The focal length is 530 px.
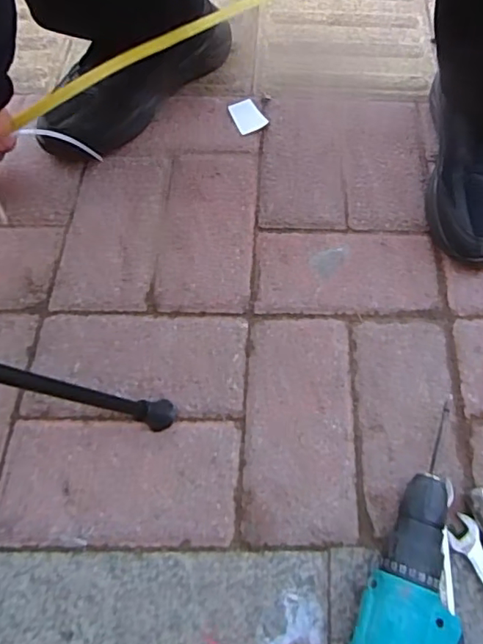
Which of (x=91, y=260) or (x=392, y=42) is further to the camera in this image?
(x=392, y=42)

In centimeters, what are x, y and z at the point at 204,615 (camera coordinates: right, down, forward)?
(-2.3, 21.4, 44.4)

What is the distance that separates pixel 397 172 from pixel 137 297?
32.1 centimetres

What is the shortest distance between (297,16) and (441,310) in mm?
477

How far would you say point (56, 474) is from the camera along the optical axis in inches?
19.33

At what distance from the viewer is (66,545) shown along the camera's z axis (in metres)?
0.472

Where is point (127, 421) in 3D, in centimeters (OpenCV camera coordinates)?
(-9.6, 8.2, 50.4)

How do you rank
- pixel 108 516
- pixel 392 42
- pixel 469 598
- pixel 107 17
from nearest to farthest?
pixel 469 598, pixel 108 516, pixel 107 17, pixel 392 42

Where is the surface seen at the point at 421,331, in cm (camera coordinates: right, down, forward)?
(17.8, 0.8, 51.3)

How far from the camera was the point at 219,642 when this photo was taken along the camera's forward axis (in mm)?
437

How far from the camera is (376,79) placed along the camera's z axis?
25.35 inches

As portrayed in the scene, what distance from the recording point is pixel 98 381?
51.9 centimetres

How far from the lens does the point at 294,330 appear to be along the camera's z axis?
0.526 metres

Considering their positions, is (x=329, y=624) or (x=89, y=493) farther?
(x=89, y=493)

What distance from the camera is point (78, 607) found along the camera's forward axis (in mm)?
455

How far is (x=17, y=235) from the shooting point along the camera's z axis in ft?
1.941

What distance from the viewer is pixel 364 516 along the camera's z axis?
457 mm

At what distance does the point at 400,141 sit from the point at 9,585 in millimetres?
567

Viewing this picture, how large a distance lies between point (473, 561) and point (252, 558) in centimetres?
17.4

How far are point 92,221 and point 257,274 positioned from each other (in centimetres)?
18.8

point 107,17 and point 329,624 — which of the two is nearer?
point 329,624

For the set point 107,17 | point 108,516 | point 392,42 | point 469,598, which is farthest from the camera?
point 392,42

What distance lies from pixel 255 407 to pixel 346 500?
0.110m
